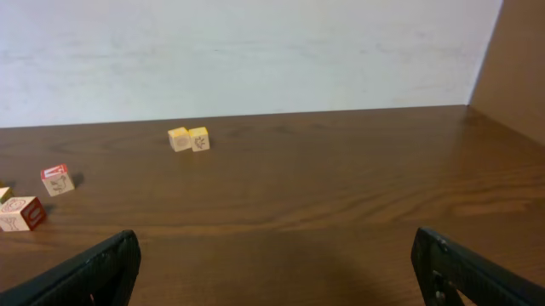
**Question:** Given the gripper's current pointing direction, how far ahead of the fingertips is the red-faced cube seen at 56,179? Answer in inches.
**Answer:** 9.7 inches

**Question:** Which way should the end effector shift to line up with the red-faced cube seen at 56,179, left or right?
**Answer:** left

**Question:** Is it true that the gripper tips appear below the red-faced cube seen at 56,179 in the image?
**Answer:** yes

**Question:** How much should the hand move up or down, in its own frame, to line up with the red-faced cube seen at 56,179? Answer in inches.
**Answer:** 4.6 inches down

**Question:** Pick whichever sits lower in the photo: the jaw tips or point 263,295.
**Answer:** point 263,295

